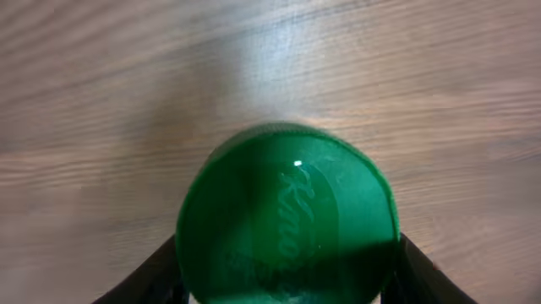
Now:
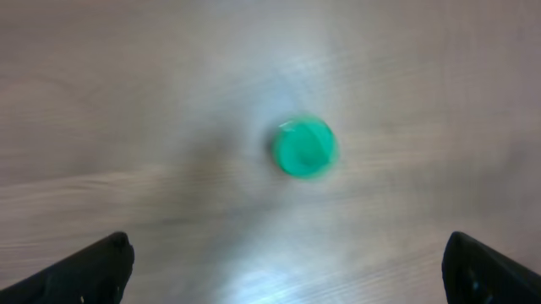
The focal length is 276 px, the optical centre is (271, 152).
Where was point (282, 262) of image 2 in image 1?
hidden
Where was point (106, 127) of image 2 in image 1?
out of view
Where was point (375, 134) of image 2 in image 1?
[432, 79]
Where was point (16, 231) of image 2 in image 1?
out of view
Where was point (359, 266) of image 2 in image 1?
hidden
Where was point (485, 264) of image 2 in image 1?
on the gripper
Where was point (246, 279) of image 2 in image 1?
hidden
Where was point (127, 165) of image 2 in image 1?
[35, 136]
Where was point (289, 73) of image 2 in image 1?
out of view
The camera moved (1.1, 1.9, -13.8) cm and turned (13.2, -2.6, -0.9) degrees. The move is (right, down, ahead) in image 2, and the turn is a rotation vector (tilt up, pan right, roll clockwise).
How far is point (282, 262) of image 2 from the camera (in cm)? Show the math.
In image 1: hidden, so can't triangulate
Depth ≈ 38.4 cm
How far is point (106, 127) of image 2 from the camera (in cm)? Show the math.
In image 1: out of view, so can't triangulate
Depth ≈ 36.0 cm
